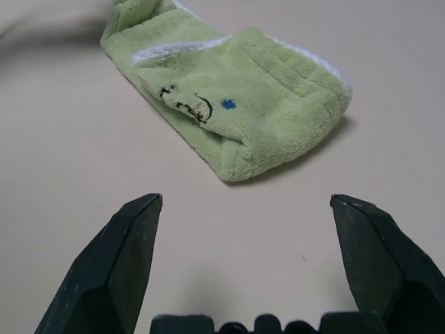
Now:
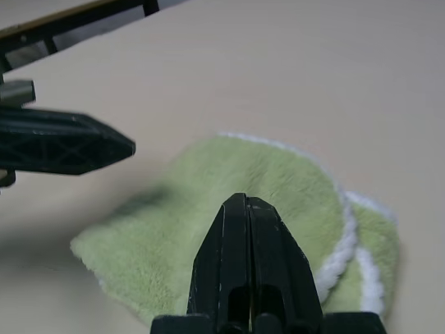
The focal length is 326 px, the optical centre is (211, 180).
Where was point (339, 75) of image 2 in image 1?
[365, 5]
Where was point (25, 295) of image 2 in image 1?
[62, 89]
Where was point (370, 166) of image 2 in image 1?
[356, 71]
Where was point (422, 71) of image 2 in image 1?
[444, 18]
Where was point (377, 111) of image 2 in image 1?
[383, 37]
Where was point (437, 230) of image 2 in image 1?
[384, 118]
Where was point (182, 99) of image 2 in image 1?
out of view
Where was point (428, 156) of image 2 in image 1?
[408, 75]
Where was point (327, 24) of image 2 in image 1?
out of view
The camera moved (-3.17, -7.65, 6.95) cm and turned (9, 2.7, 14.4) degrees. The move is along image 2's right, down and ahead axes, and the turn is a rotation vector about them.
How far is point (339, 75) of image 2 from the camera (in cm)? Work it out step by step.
Match in image 1: (365, 5)
Lens distortion: small
With the camera's turn undone = (365, 5) rotated by (-9, -2.7, -14.4) degrees = (299, 41)
Shift in x = 299 − 339 = -40 px
Pixels from centre = 299 − 211 = 88 px
Depth = (focal length × move right − pixels from centre × move ahead) / shift = (326 × (-3.17) − 88 × 6.95) / (-40) = (-1033.42 − 611.6) / (-40) = -1645.02 / (-40) = 41.1 cm
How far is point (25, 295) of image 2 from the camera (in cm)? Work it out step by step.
Match in image 1: (62, 89)
Lens distortion: small
With the camera's turn undone = (62, 89) rotated by (-9, -2.7, -14.4) degrees = (35, 182)
Shift in y = 182 − 295 = -113 px
Pixels from centre = 182 − 180 = 2 px
Depth = (focal length × move down − pixels from centre × move ahead) / shift = (326 × (-7.65) − 2 × 6.95) / (-113) = (-2493.9 − 13.9) / (-113) = -2507.8 / (-113) = 22.2 cm
